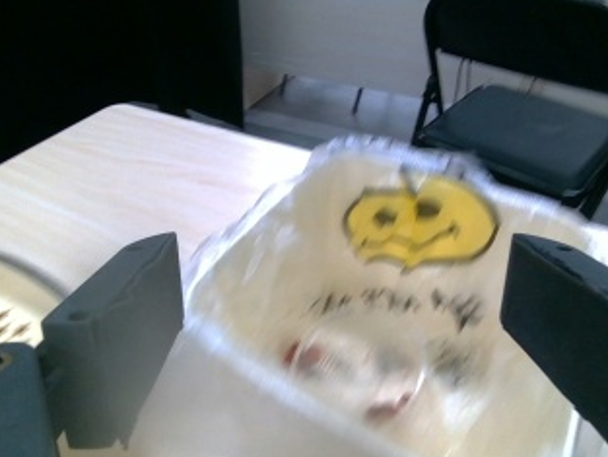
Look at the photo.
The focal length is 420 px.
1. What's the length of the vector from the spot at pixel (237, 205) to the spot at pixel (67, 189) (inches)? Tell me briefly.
distance from the spot at pixel (237, 205) to the spot at pixel (67, 189) is roughly 8.5 inches
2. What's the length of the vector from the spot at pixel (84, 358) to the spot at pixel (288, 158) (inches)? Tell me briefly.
distance from the spot at pixel (84, 358) to the spot at pixel (288, 158) is roughly 19.6 inches
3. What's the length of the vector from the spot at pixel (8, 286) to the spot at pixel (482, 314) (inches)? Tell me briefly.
distance from the spot at pixel (8, 286) to the spot at pixel (482, 314) is roughly 11.4 inches
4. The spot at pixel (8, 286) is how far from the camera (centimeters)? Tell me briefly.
The camera is separated from the spot at pixel (8, 286) by 23.7 centimeters.
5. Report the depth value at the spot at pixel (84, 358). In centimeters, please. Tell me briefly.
Measured from the camera, the spot at pixel (84, 358) is 6.4 centimeters away.
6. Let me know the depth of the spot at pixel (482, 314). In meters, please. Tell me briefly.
Along the camera's viewing axis, the spot at pixel (482, 314) is 0.279 meters out.
